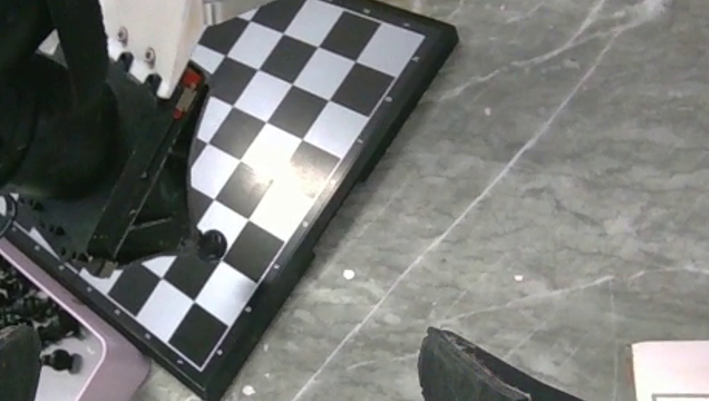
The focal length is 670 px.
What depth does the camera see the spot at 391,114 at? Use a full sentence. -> From where the picture was taken, the spot at 391,114 is about 43.3cm away.
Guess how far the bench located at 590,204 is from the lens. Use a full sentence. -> The image puts the bench located at 590,204 at a depth of 39.3cm.
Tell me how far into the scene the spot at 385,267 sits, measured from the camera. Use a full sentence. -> Along the camera's viewing axis, the spot at 385,267 is 41.1cm out.
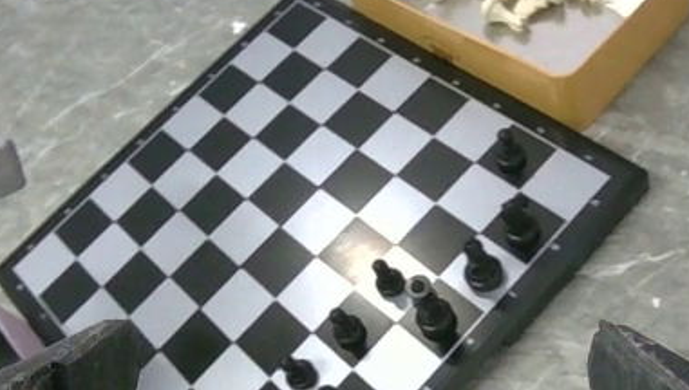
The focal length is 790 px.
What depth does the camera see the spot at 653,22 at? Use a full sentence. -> From where the picture was taken, the spot at 653,22 is about 42.4cm away.
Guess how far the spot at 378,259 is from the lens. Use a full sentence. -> The image puts the spot at 378,259 at a depth of 38.7cm.
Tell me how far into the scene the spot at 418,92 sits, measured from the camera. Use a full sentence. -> Along the camera's viewing axis, the spot at 418,92 is 46.5cm out.
